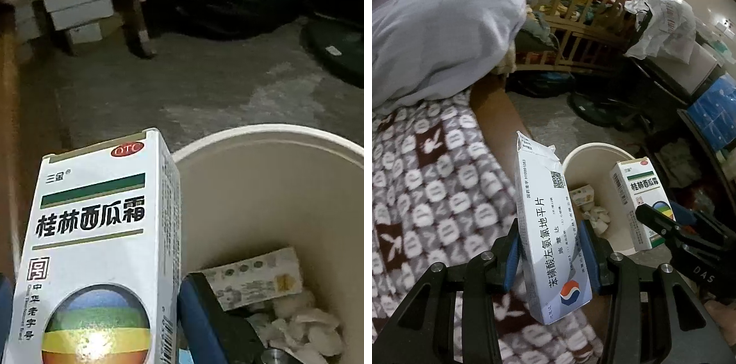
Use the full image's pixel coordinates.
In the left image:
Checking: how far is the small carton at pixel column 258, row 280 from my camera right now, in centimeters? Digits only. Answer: 43.6
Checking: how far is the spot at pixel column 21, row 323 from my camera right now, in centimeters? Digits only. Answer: 10.6
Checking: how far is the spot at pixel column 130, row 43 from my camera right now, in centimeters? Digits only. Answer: 103.3
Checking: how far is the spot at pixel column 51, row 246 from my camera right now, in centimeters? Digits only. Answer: 12.0
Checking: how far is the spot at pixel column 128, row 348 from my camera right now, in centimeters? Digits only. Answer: 9.5
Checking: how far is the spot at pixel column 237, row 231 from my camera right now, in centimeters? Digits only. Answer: 43.6
